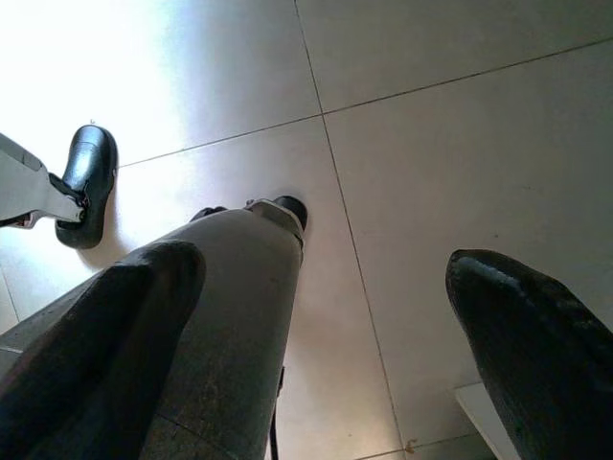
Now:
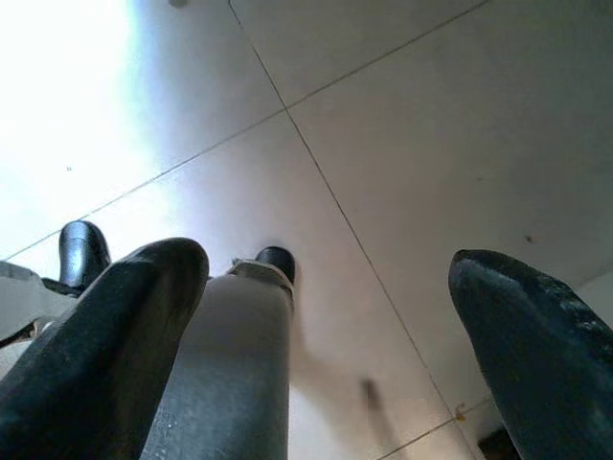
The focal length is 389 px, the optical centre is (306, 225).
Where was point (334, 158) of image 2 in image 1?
[357, 178]
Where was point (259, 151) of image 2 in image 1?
[284, 152]
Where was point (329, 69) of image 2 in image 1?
[376, 84]
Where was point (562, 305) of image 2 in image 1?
on the gripper
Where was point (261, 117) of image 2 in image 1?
[295, 117]
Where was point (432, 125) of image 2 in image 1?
[465, 169]
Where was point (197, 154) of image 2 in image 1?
[223, 139]
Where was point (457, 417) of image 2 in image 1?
[406, 449]
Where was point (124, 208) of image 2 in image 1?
[138, 174]
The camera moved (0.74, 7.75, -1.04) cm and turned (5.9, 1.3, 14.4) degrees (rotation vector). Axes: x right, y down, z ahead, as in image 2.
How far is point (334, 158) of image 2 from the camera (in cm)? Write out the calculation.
Match in image 1: (357, 178)
Lens distortion: small
Corrected for the turn = (357, 178) rotated by (-5.9, -1.3, -14.4) degrees = (340, 208)
Parallax in y = 208 - 158 = 50 px
Pixels from centre = 208 - 225 = -17 px
Depth = (focal length * move down - pixels from centre * move ahead) / parallax = (389 * 7.75 - (-17) * (-1.04)) / 50 = (3014.75 - 17.68) / 50 = 2997.07 / 50 = 59.9 cm
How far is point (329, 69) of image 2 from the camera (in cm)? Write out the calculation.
Match in image 1: (376, 84)
Lens distortion: small
Corrected for the turn = (376, 84) rotated by (-5.9, -1.3, -14.4) degrees = (334, 117)
Parallax in y = 117 - 69 = 48 px
Pixels from centre = 117 - 225 = -108 px
Depth = (focal length * move down - pixels from centre * move ahead) / parallax = (389 * 7.75 - (-108) * (-1.04)) / 48 = (3014.75 - 112.32) / 48 = 2902.43 / 48 = 60.5 cm
